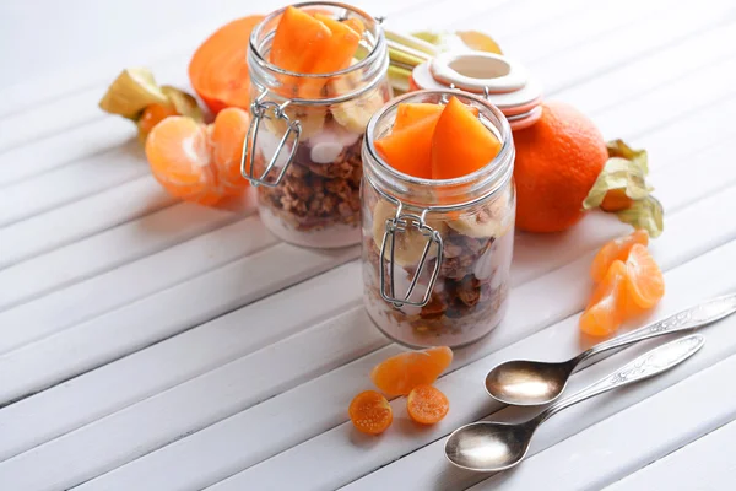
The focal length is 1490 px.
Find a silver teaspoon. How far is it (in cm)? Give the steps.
Pixel: (517, 437)
Edge pixels: (453, 462), (701, 339)
Apparent span = sqrt((701 - 453)^2 + (462 - 339)^2) = 277 px
Physical span ≈ 12.3 cm
Distance from the camera = focal length * physical span / apparent span = 1490 * 12.3 / 277 = 66.2 cm
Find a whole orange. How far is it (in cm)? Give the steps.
Pixel: (556, 168)
Edge pixels: (540, 231), (572, 107)
Apparent span = sqrt((572 - 540)^2 + (231 - 107)^2) = 128 px
Physical span ≈ 6.3 cm
Distance from the camera = focal length * physical span / apparent span = 1490 * 6.3 / 128 = 73.3 cm
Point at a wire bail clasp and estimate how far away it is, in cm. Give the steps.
Pixel: (390, 243)
Edge pixels: (402, 306), (411, 214)
Apparent span = sqrt((411 - 402)^2 + (306 - 214)^2) = 92 px
Physical span ≈ 4.1 cm
Distance from the camera = focal length * physical span / apparent span = 1490 * 4.1 / 92 = 66.4 cm
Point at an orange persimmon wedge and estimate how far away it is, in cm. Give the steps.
Pixel: (223, 66)
Edge pixels: (212, 111), (238, 19)
Apparent span = sqrt((238 - 212)^2 + (111 - 19)^2) = 96 px
Physical span ≈ 5.3 cm
Distance from the camera = focal length * physical span / apparent span = 1490 * 5.3 / 96 = 82.3 cm
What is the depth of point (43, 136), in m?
0.824
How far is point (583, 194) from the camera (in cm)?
74.0
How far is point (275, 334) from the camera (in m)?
0.719
